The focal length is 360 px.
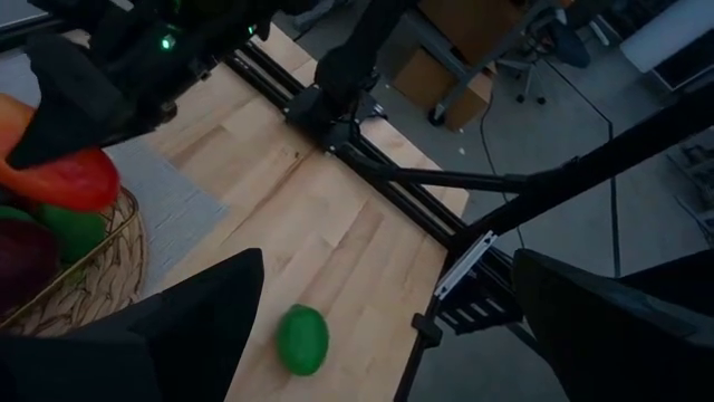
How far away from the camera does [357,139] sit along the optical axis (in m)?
0.720

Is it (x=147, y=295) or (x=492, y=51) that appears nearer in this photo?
(x=147, y=295)

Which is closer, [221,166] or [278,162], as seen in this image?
[221,166]

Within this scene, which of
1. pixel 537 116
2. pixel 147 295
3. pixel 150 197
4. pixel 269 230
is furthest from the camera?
pixel 537 116

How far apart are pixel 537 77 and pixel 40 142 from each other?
14.687 ft

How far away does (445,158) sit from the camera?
94.38 inches

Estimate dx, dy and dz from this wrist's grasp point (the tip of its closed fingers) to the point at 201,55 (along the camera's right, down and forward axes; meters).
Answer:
(-0.134, -0.135, 0.171)

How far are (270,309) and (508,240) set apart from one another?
219.3 centimetres

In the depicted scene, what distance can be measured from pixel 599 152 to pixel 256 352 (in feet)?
1.756

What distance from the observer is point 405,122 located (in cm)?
236.5

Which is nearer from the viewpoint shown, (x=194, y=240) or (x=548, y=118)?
(x=194, y=240)

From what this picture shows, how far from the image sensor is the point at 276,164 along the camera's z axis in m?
0.623

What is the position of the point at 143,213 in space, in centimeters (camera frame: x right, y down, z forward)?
(-28.7, 1.3, 47.8)

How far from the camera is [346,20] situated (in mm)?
2606

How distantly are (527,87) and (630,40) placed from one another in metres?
2.500

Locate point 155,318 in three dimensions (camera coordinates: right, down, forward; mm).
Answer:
(-36, 20, 64)

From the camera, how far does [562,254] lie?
257.8cm

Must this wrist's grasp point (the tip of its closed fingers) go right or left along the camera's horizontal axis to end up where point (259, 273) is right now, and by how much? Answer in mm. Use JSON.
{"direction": "left", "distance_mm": 39}

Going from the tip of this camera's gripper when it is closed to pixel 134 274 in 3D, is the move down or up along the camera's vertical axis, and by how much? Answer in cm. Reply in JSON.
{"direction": "down", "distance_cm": 6.5}

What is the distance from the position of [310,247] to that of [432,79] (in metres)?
2.112

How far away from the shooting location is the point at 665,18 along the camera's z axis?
14.255 feet

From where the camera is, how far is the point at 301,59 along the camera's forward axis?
781 mm

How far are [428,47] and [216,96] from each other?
6.229ft

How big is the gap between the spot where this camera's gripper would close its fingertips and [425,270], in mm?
599

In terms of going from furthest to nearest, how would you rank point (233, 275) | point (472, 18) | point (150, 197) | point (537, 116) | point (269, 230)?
point (537, 116) > point (472, 18) > point (269, 230) > point (150, 197) > point (233, 275)

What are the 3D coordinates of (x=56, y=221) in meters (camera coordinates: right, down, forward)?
(-0.292, 0.017, 0.344)

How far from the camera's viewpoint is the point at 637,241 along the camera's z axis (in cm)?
328.1
